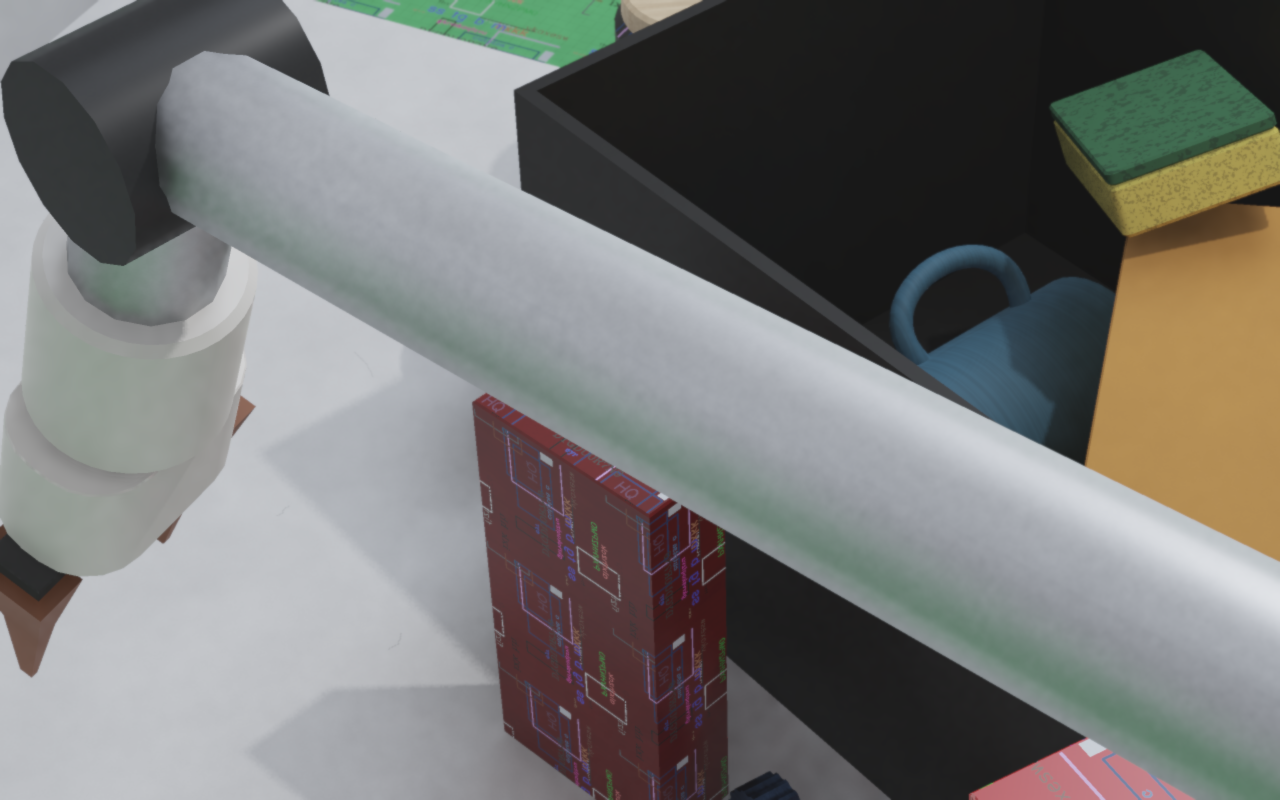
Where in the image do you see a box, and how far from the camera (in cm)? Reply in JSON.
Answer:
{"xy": [603, 616], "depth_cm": 95.7}

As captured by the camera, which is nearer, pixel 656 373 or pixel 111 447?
pixel 656 373

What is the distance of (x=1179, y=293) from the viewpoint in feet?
3.314

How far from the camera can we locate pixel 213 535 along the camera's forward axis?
1.157 m

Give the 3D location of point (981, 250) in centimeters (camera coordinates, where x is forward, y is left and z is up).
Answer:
(112.2, -14.6, 6.4)

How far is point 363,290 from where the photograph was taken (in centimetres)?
62.4

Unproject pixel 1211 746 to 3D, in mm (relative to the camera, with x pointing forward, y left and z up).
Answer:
(464, -101, -61)

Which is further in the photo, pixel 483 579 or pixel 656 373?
pixel 483 579

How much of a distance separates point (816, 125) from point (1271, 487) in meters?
0.303

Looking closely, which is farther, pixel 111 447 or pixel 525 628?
pixel 525 628

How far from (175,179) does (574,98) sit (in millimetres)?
381

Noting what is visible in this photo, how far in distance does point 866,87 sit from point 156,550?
1.223 feet

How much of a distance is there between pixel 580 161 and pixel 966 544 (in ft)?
1.723

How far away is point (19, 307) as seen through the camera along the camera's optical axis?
1.280 metres

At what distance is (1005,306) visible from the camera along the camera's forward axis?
4.111 ft

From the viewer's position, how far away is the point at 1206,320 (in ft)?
3.271

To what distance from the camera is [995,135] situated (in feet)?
4.054

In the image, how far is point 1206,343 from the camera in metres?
0.987
